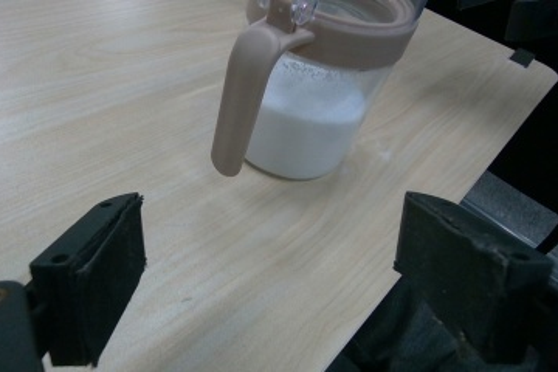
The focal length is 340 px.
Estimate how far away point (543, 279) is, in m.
0.061
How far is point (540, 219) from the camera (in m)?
1.043
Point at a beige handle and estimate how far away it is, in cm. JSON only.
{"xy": [264, 42], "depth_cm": 12.5}
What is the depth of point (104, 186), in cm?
17.7
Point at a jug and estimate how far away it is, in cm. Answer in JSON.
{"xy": [318, 50], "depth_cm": 14.0}
